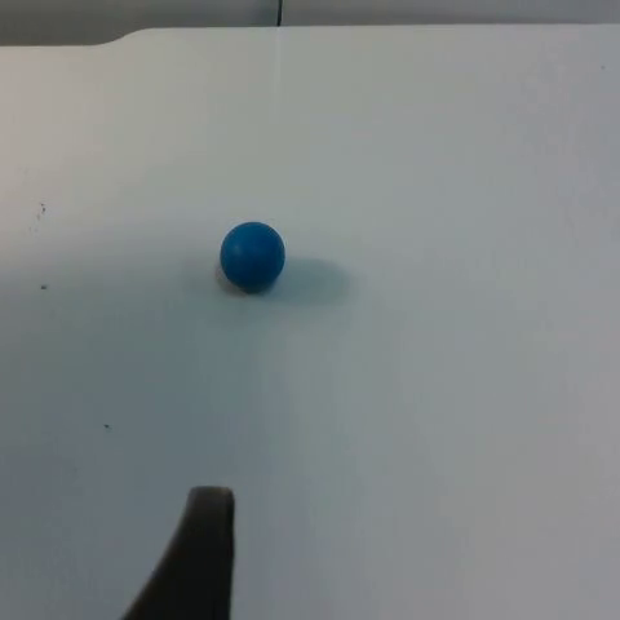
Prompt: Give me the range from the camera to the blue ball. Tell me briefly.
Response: The z-distance from the camera to the blue ball is 47.6 centimetres.

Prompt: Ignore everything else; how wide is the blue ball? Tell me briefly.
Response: To grasp the blue ball, the gripper must open about 4.0 centimetres.

